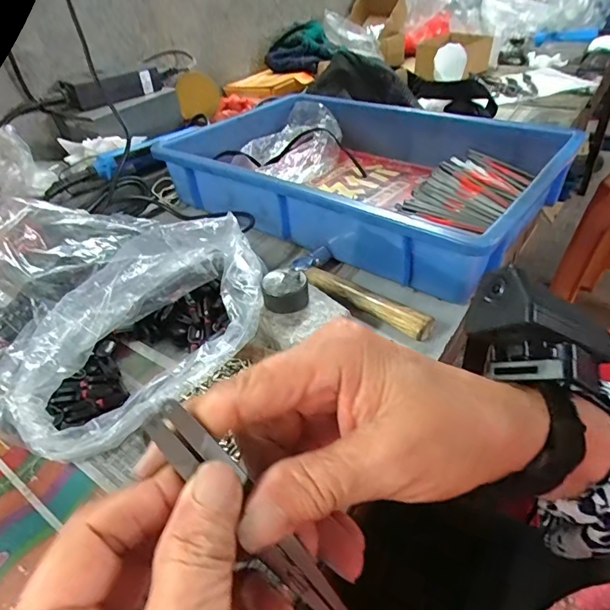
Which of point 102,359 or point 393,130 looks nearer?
point 102,359

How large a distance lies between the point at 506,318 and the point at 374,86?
24.92 inches

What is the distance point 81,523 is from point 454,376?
0.421 feet

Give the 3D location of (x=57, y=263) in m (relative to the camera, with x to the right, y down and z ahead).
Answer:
(-0.212, -0.036, 0.386)

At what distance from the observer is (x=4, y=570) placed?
0.822 ft

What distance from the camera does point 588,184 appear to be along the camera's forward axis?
205.6cm

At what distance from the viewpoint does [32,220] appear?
0.389 metres

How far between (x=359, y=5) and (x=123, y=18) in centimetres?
71.5

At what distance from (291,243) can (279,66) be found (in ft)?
1.986

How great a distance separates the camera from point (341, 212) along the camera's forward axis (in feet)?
1.352

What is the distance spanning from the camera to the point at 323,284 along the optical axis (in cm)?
42.3

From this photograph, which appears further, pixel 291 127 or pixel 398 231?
pixel 291 127

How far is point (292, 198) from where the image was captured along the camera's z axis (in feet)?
1.461

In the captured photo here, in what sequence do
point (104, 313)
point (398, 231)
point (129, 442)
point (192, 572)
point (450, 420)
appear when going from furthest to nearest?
point (398, 231), point (104, 313), point (129, 442), point (450, 420), point (192, 572)

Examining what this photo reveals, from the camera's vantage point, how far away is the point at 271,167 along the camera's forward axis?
0.626m

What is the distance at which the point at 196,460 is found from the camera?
5.76 inches

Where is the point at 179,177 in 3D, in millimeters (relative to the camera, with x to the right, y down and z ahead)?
(-156, -159, 561)

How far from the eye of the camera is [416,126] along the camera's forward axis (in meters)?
0.611

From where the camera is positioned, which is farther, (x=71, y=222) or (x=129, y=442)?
(x=71, y=222)

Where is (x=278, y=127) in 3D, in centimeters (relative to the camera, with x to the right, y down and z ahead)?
(-4.1, -28.1, 71.5)

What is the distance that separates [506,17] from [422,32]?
22.0 cm

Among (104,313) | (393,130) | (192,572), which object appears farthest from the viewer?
(393,130)

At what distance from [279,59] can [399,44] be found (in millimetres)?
398
